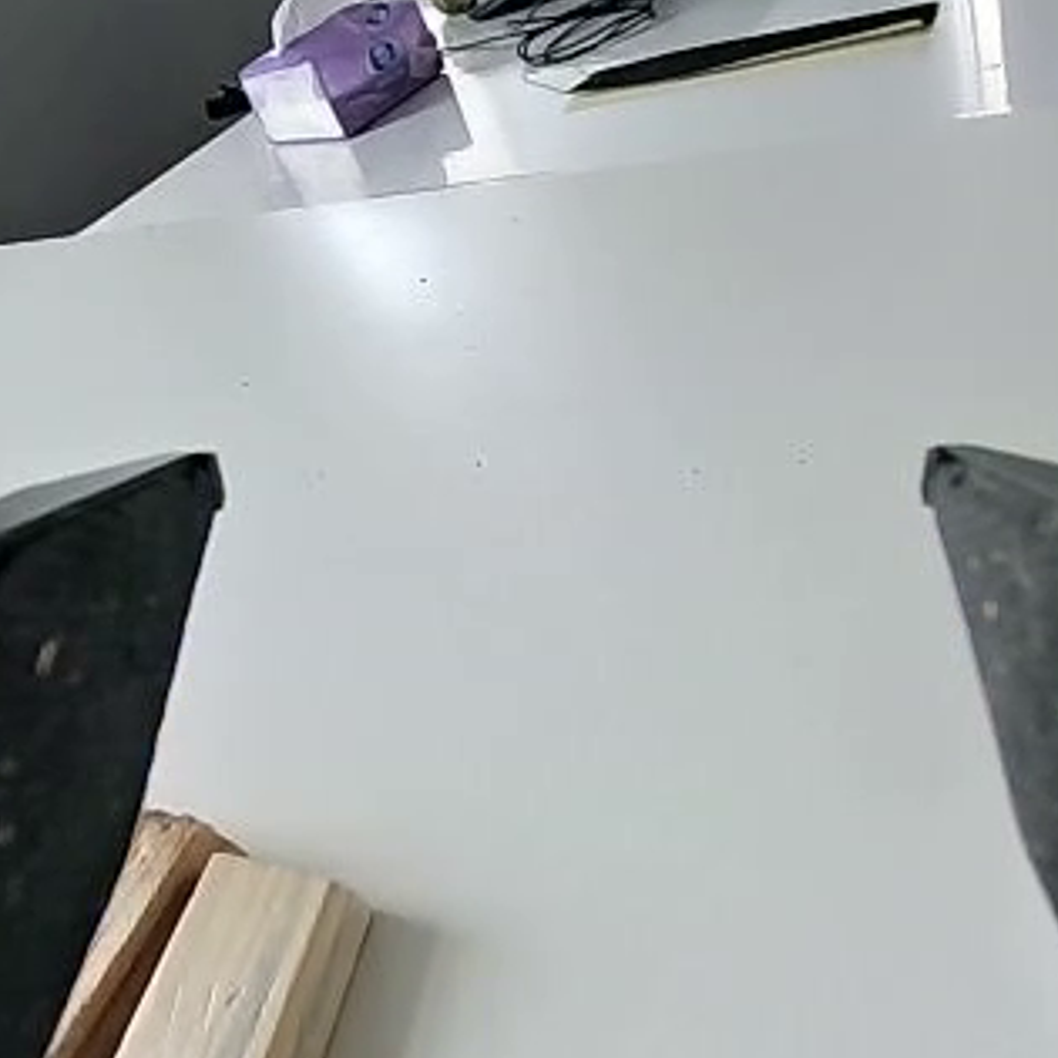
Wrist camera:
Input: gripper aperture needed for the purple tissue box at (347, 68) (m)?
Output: 0.081 meters
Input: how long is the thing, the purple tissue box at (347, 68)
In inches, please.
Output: 5.7 inches
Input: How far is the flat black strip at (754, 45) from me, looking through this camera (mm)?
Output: 596 millimeters
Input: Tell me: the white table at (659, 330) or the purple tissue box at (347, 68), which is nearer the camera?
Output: the white table
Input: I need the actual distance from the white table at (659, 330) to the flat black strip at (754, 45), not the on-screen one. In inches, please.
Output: 11.4 inches
